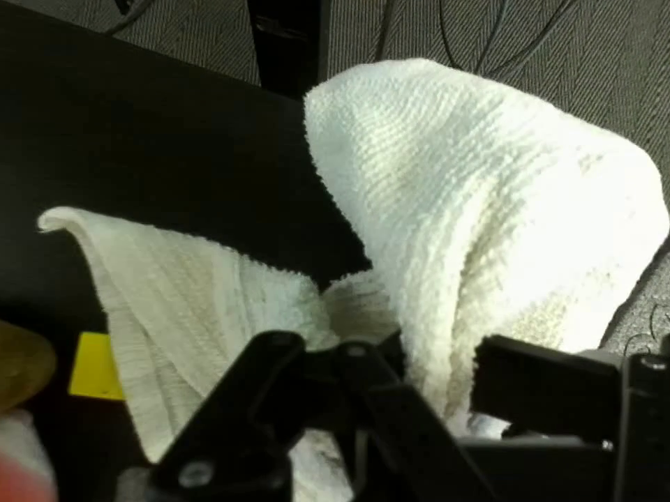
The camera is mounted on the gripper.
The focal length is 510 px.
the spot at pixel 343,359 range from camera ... 115 mm
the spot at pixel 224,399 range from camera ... 102 mm
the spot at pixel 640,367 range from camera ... 103 mm
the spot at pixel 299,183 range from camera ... 269 mm
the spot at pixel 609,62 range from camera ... 1117 mm
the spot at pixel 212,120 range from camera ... 274 mm
